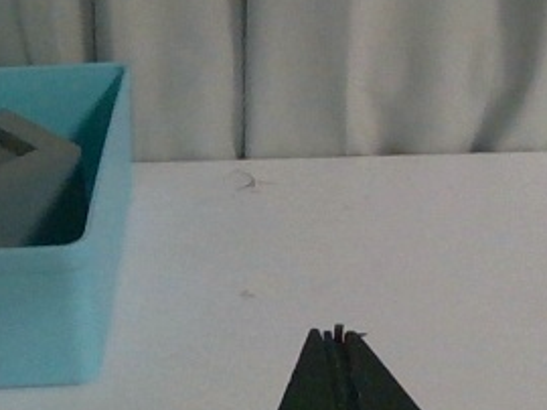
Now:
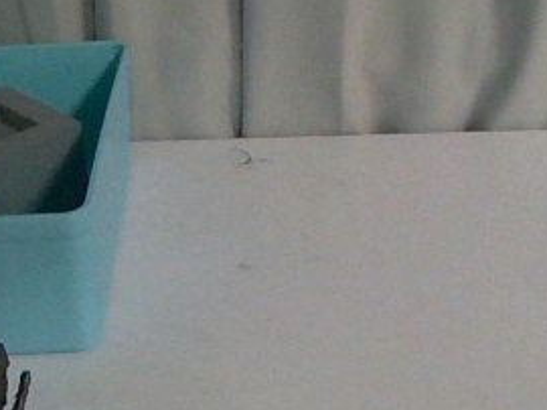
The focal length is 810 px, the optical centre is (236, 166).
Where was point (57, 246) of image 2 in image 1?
[56, 279]
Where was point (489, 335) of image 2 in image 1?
[499, 367]
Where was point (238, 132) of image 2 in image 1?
[240, 154]
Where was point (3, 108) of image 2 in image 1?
[1, 132]
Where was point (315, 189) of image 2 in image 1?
[319, 213]
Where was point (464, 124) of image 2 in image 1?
[471, 146]
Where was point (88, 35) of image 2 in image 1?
[88, 55]
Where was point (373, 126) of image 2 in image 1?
[378, 148]
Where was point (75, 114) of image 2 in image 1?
[75, 138]
